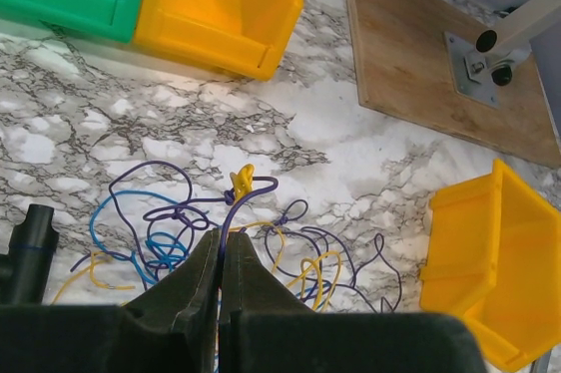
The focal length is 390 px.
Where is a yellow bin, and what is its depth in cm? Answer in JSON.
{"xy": [491, 273], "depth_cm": 33.6}
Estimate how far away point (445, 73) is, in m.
0.519
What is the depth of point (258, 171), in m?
0.341
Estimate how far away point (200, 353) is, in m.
0.071
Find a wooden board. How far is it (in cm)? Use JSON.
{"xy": [399, 23], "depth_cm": 49.7}
